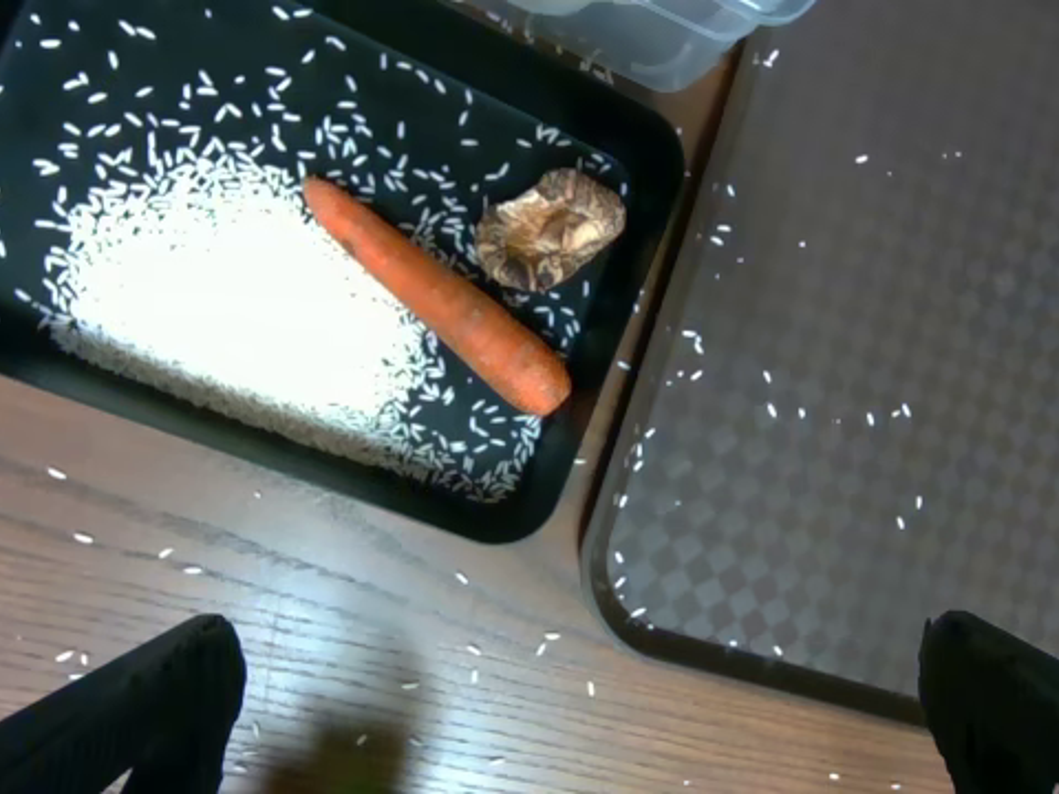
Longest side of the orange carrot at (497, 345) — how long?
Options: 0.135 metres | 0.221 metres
0.135 metres

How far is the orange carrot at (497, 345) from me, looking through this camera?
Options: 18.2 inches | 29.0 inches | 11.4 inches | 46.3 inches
11.4 inches

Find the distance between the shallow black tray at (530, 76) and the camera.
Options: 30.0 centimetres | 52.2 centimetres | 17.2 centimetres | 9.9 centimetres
30.0 centimetres

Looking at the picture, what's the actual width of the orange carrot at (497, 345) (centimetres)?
2.1 centimetres

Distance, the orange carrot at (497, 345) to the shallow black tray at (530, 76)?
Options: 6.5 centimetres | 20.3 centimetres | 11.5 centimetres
11.5 centimetres

